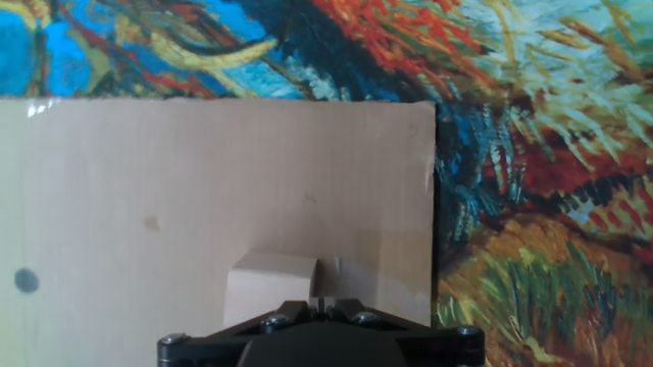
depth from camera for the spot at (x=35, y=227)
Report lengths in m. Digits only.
0.397
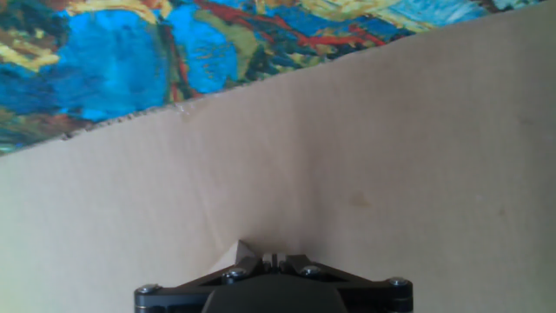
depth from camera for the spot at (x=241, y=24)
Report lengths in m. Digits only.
0.279
